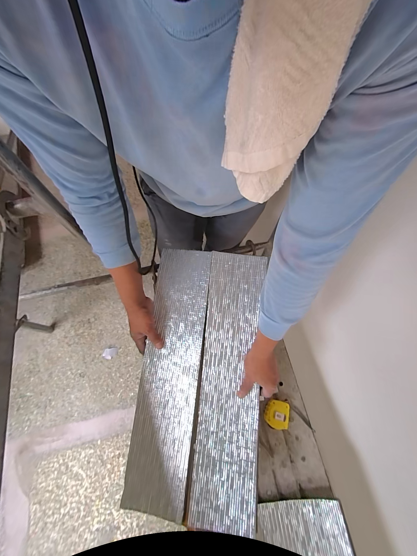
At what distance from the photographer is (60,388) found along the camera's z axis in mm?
1078

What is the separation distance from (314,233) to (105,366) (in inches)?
47.00

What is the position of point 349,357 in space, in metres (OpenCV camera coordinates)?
(0.426, 0.241, 0.632)

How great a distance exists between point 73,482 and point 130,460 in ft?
2.734

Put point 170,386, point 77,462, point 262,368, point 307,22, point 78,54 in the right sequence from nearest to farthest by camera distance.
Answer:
point 307,22 < point 78,54 < point 262,368 < point 170,386 < point 77,462

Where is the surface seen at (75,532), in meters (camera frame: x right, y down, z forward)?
(-0.571, 1.090, 0.897)

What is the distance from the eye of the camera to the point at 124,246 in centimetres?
40.9

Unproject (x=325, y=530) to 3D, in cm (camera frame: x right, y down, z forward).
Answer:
(29.3, 63.3, 52.3)

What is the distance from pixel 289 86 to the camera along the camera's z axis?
0.135 metres

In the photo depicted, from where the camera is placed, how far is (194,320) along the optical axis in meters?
0.530

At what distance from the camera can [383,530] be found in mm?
667

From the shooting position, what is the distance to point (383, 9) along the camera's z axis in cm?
12.2

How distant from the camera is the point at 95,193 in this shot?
13.60 inches

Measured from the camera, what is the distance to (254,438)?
0.475 meters

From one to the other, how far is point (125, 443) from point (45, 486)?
373 millimetres

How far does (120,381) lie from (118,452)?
305 mm

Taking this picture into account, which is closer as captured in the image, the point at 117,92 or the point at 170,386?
the point at 117,92

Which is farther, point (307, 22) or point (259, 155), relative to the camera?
point (259, 155)

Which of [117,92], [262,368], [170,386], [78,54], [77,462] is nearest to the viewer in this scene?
[78,54]

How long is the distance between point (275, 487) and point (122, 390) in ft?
2.654

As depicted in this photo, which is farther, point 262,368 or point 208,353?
point 208,353

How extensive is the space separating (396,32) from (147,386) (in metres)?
0.610

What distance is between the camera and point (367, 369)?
586 mm
